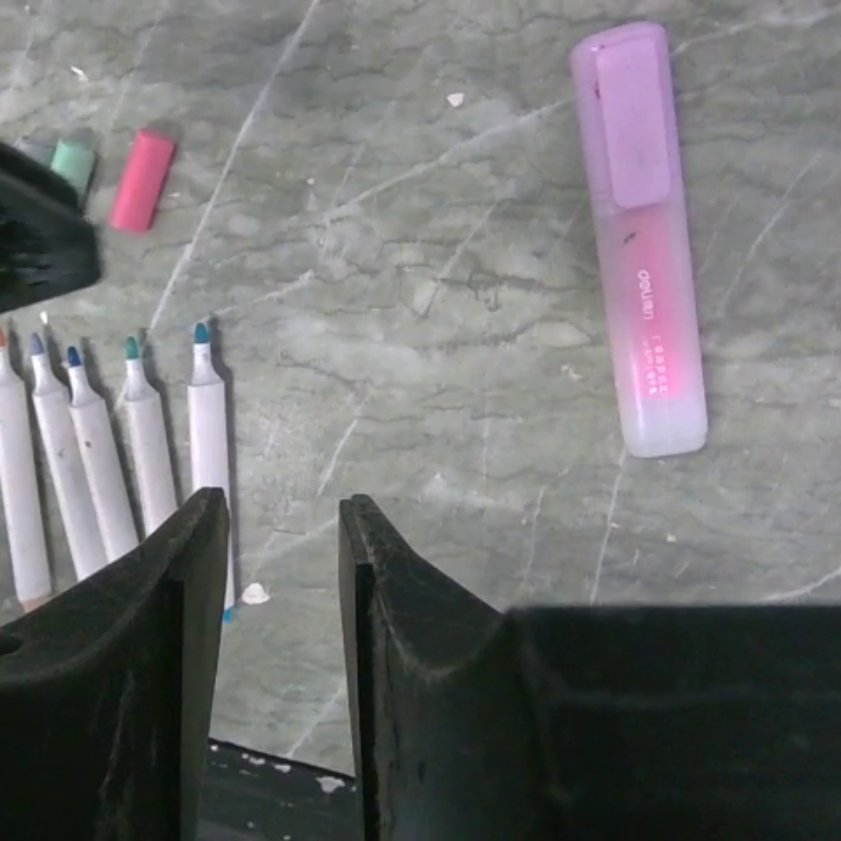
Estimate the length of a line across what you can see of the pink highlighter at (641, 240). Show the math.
Actual size ~ 2.3 cm
Edges: (598, 245), (686, 235)
Size in pixels = sqrt((686 - 598)**2 + (245 - 235)**2) = 89 px
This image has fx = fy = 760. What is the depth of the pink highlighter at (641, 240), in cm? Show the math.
Depth = focal length * actual size / size in pixels = 760 * 2.3 / 89 = 19.6 cm
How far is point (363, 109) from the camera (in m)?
0.22
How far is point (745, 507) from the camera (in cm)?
23.6
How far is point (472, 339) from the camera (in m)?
0.24
